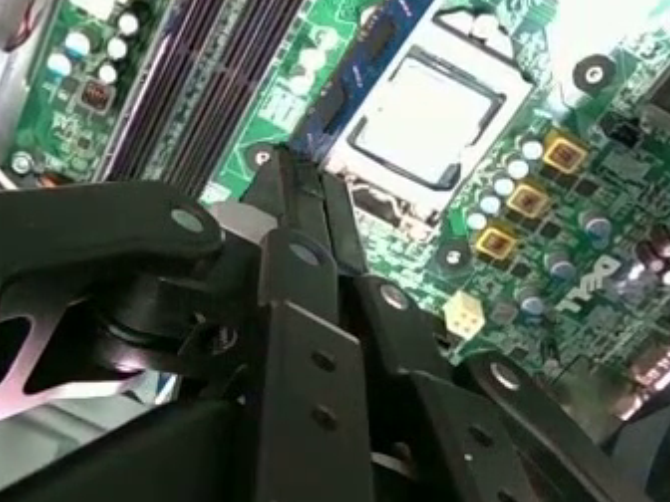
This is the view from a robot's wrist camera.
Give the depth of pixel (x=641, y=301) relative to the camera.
0.290 m
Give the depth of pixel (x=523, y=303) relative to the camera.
0.292 m
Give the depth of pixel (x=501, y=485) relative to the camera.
0.090 m
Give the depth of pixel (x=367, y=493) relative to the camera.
0.076 m
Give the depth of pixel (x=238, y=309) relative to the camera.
0.111 m
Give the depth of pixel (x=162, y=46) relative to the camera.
0.233 m
